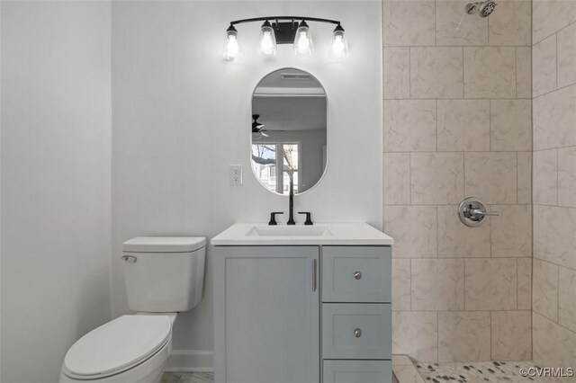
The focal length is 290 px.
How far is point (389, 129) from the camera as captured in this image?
5.71 feet

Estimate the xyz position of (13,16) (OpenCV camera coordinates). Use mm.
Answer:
(-1128, -720, 1195)

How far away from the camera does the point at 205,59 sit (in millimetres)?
1771

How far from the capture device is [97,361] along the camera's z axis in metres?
1.06

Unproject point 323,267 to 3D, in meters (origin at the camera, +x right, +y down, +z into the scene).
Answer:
(0.16, 0.33, 1.27)

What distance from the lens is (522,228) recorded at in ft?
5.63

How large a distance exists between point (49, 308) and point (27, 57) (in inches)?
44.5

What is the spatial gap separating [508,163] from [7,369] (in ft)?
8.68

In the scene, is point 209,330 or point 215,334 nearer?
point 215,334

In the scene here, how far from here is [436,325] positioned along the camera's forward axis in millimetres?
1724

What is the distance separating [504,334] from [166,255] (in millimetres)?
2009

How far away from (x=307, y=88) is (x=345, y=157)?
479mm

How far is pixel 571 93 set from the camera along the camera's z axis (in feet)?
4.82

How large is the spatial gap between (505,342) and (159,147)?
2.38 m

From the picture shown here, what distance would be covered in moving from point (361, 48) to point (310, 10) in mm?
387

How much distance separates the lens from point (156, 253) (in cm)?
156

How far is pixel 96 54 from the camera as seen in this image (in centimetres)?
167

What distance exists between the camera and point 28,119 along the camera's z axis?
125 centimetres

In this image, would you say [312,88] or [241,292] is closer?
[241,292]

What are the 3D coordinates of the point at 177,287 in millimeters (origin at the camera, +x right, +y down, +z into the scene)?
(-597, 519, 1574)

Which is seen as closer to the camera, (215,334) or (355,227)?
(215,334)
